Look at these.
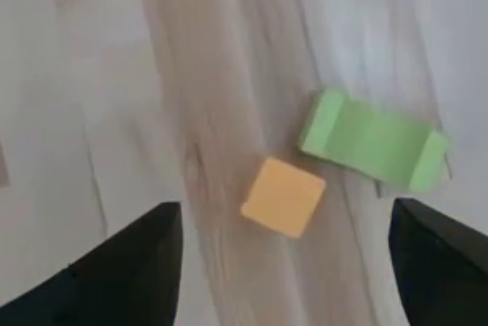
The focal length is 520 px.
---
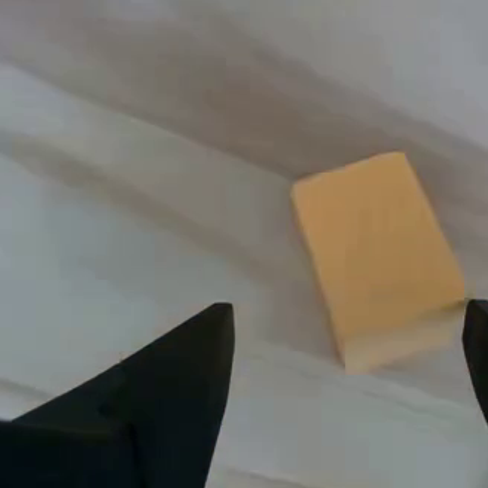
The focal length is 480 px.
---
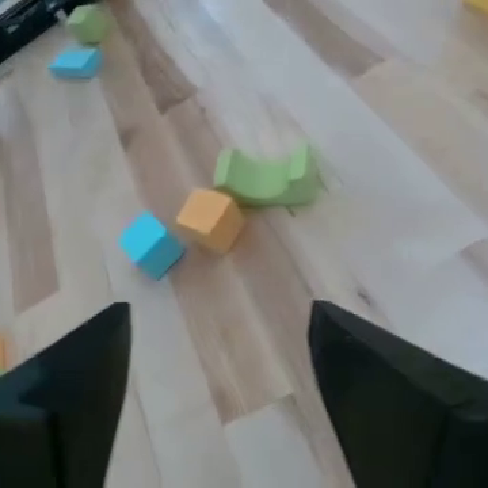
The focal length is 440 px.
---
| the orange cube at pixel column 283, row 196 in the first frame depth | 23.1 cm |
